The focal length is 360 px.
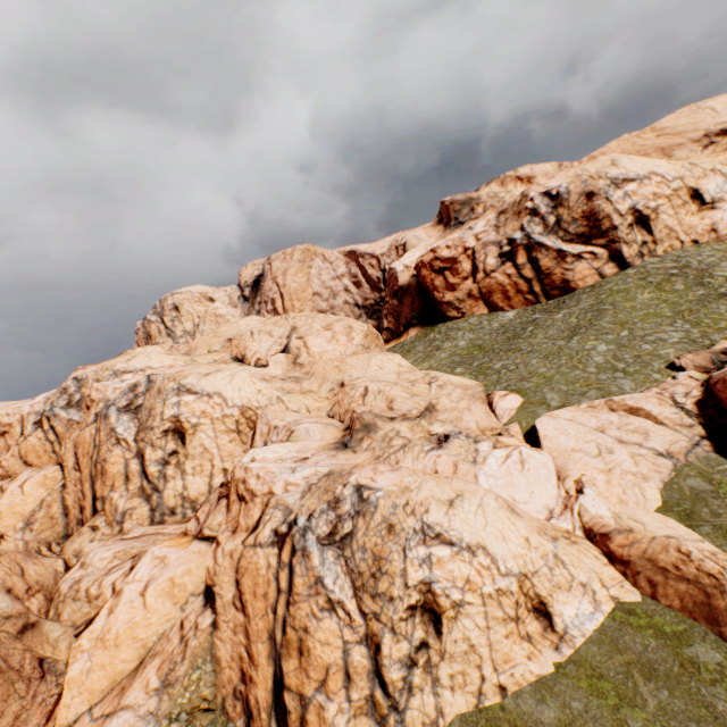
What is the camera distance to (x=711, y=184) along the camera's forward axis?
4441cm

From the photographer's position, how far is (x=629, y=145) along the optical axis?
5697cm

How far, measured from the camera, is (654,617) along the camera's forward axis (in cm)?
1326

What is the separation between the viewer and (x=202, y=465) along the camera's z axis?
31109 millimetres

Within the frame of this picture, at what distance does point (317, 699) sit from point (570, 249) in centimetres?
4866

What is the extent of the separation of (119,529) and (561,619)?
31566mm

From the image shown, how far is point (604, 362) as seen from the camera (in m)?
28.8

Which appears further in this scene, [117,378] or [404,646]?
[117,378]

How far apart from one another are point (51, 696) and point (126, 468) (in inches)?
680

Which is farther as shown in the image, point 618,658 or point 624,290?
point 624,290

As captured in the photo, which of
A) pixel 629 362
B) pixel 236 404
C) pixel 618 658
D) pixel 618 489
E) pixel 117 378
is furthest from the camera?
pixel 117 378

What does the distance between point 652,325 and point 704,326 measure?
129 inches

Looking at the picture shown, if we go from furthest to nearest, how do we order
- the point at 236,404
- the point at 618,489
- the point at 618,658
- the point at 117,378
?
the point at 117,378 → the point at 236,404 → the point at 618,489 → the point at 618,658

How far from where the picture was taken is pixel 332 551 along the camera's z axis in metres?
15.1

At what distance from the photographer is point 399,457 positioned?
21.0m

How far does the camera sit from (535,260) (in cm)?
4491

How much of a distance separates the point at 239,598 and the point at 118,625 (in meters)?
7.52

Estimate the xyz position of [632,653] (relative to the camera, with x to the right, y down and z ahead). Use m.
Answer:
(9.21, 9.95, 12.46)

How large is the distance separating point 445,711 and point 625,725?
17.6 ft

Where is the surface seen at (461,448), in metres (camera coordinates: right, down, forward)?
(5.52, 4.75, 20.42)

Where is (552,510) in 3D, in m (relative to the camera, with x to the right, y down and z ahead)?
(9.45, 7.35, 18.16)

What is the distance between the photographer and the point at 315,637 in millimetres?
13508

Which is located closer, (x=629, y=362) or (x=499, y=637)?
(x=499, y=637)
